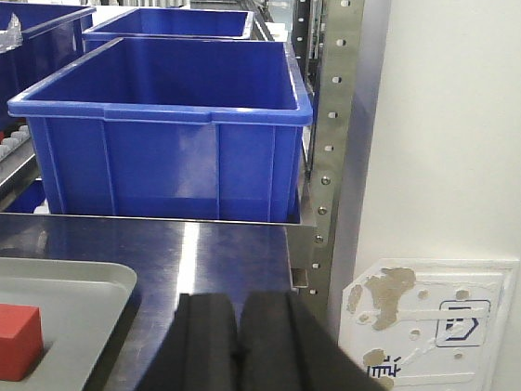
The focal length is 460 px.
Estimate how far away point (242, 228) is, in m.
0.548
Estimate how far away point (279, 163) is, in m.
0.554
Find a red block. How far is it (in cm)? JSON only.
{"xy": [2, 340], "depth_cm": 29.1}
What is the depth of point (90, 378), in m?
0.311
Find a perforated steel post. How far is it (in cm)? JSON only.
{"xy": [334, 132], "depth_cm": 67.4}
